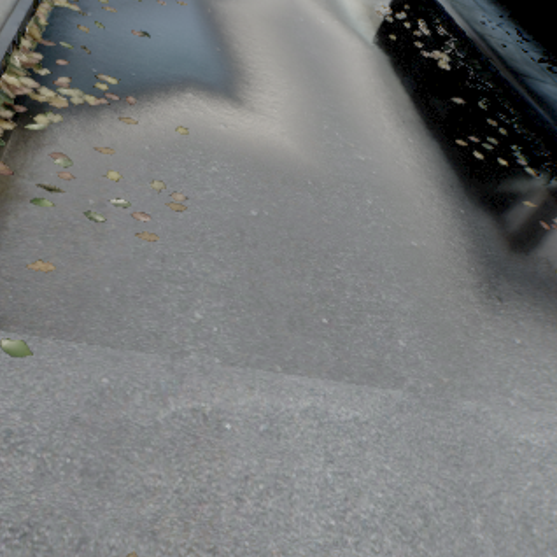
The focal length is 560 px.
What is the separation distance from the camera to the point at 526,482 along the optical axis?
13.5ft

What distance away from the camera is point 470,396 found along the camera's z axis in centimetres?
451

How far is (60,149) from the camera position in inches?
187

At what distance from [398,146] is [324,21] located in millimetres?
3815

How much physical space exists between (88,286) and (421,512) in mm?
2630

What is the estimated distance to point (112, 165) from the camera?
16.0 ft

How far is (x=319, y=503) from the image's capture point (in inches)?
133

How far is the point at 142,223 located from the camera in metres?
4.50

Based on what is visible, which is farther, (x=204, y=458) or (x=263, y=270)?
(x=263, y=270)

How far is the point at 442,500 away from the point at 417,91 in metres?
6.83

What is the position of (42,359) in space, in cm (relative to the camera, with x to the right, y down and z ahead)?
(-145, 50, 330)

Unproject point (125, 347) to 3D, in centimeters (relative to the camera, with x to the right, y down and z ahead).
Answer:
(-102, 45, 359)

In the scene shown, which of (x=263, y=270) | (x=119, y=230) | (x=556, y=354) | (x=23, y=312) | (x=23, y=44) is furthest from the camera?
(x=23, y=44)

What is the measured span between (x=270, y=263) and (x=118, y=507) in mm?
2408

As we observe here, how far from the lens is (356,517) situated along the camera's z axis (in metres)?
3.40

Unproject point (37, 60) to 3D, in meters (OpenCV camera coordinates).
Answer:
(-2.53, -2.28, 5.61)

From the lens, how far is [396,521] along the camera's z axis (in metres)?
3.49

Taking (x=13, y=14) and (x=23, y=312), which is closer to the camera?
(x=23, y=312)

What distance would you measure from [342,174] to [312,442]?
3.44 meters

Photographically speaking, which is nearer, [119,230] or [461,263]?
[119,230]

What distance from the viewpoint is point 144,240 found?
14.3ft

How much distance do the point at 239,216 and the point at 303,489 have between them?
251 centimetres

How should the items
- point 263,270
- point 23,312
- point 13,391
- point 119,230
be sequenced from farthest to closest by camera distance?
1. point 263,270
2. point 119,230
3. point 23,312
4. point 13,391
